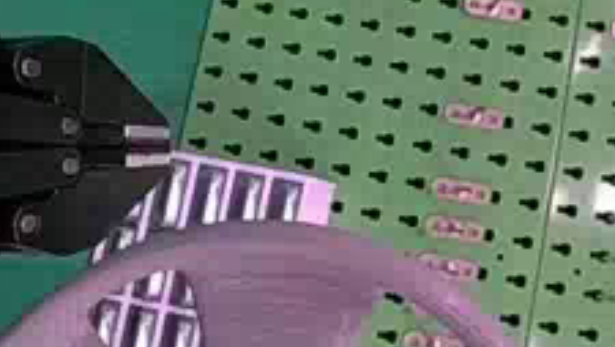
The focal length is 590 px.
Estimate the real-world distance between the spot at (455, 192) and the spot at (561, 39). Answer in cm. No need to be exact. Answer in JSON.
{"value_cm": 25}

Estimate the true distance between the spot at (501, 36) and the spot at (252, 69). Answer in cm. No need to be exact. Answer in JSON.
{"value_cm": 34}

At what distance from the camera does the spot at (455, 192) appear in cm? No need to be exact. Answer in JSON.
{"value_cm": 75}

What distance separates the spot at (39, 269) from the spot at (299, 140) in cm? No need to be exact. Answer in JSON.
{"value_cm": 33}

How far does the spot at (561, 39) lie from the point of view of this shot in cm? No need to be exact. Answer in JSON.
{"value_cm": 73}

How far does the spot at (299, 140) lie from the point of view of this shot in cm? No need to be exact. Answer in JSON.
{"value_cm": 80}

